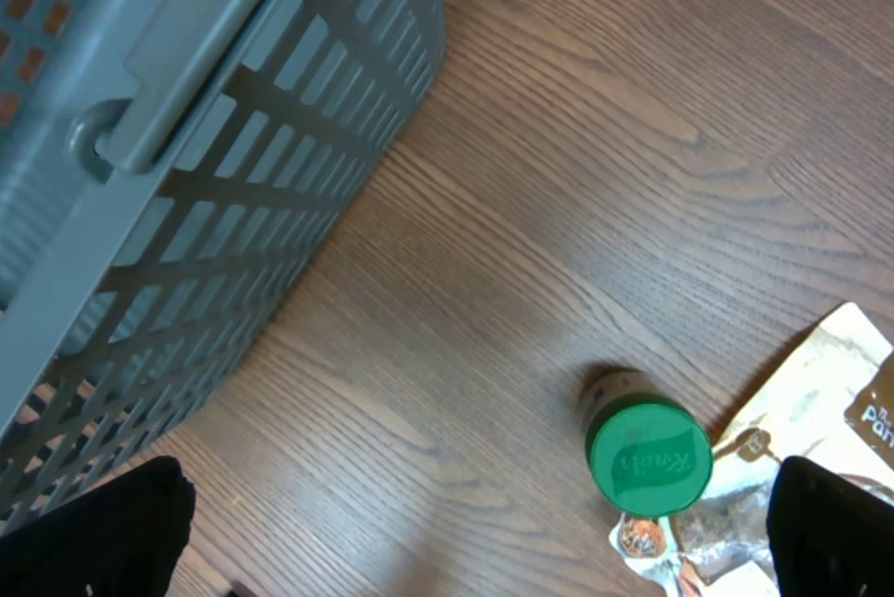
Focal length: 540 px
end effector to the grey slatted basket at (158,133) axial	7.0 cm.
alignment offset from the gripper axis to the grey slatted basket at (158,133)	Left by 7.4 cm, up by 5.0 cm.
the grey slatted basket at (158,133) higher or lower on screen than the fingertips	Higher.
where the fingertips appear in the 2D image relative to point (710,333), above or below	Below.
